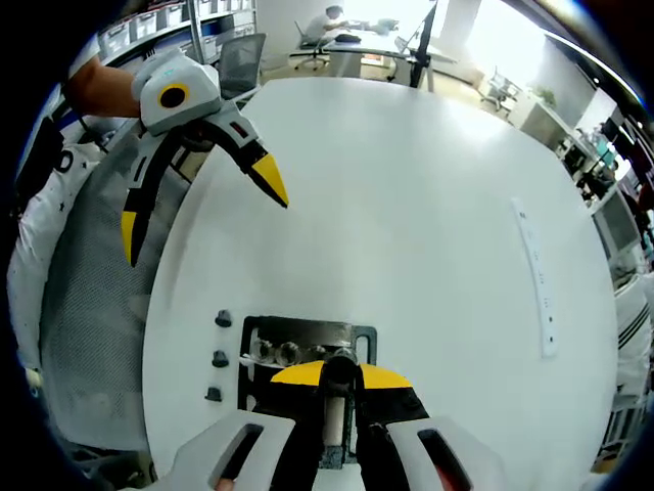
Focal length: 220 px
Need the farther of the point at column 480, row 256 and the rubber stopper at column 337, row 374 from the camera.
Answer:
The point at column 480, row 256 is the more distant one.
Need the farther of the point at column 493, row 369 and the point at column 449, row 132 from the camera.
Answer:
The point at column 449, row 132 is the more distant one.
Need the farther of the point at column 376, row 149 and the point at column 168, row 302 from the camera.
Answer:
The point at column 376, row 149 is the more distant one.
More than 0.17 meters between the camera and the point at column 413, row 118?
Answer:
yep
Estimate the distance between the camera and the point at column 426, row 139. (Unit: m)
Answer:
About 0.357 meters.
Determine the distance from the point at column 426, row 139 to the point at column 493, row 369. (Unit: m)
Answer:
Somewhere around 0.410 meters.
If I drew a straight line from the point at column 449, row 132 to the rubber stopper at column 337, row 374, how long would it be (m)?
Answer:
approx 0.510 meters
